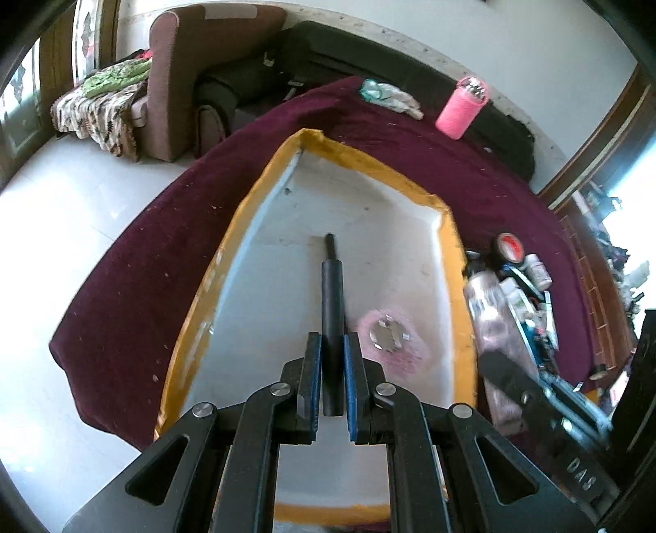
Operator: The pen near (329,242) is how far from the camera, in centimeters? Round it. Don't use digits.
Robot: twenty-one centimetres
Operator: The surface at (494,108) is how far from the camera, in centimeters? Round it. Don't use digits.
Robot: one hundred ten centimetres
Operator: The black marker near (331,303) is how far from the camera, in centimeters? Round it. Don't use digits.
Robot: thirteen centimetres
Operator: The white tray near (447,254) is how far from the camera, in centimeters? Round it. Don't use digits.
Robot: twenty-four centimetres
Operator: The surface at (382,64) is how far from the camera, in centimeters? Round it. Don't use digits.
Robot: one hundred six centimetres
